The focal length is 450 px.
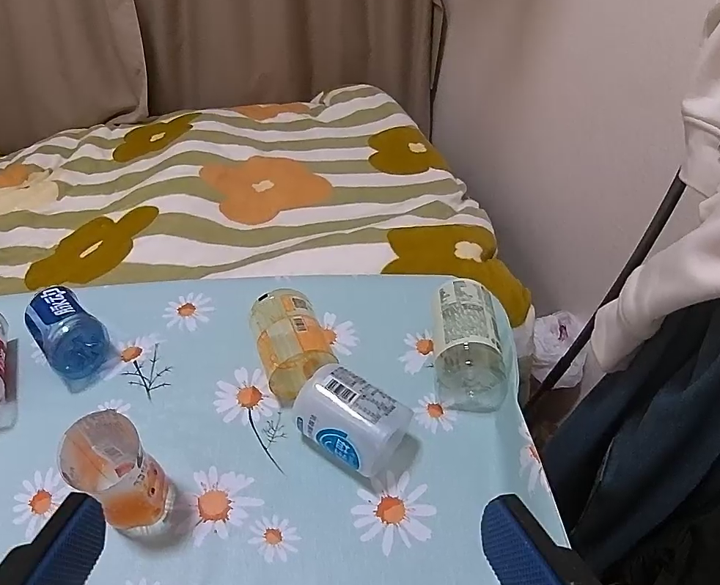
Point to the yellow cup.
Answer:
(292, 341)

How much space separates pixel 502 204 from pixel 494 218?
5.4 centimetres

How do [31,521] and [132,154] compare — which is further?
[132,154]

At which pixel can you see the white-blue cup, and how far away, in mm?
(351,418), 307 mm

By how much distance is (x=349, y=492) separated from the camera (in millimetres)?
323

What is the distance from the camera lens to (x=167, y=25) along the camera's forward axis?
123.6 centimetres

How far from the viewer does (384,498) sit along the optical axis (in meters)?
0.321

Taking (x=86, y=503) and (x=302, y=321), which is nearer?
(x=86, y=503)

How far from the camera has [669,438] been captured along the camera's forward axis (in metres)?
0.252

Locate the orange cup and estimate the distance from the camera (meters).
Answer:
(115,466), 0.233 meters

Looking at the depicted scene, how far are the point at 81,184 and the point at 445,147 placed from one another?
1.137 meters

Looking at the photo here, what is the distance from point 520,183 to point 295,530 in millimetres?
987

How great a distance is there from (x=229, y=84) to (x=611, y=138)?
1264 mm

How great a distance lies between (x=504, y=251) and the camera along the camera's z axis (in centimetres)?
115.9

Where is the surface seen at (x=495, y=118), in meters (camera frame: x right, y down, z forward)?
(0.375, -0.479, 1.125)

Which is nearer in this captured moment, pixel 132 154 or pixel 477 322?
pixel 477 322

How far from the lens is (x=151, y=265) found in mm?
747

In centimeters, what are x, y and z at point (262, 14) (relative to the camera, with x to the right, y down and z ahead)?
(-28.3, -97.6, 131.6)

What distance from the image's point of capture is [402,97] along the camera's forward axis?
5.109 ft

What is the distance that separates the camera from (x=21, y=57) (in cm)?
111.3

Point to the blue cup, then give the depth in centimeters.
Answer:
(67, 330), 34.3 centimeters

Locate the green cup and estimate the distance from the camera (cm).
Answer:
(468, 345), 37.0 cm
